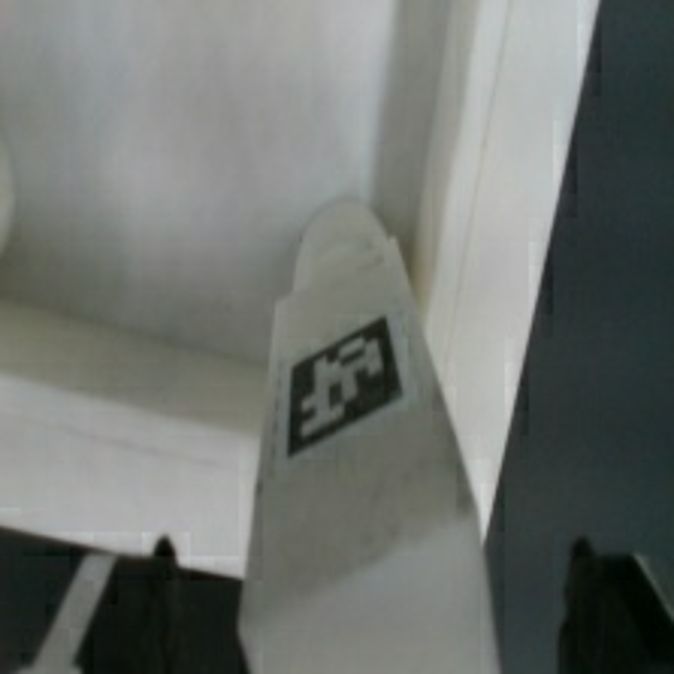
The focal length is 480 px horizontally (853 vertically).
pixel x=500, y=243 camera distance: 122 millimeters
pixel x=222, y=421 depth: 135 millimeters
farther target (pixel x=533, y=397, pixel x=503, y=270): pixel x=533, y=397
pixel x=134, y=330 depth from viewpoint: 151 millimeters
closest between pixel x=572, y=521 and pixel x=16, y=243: pixel x=16, y=243
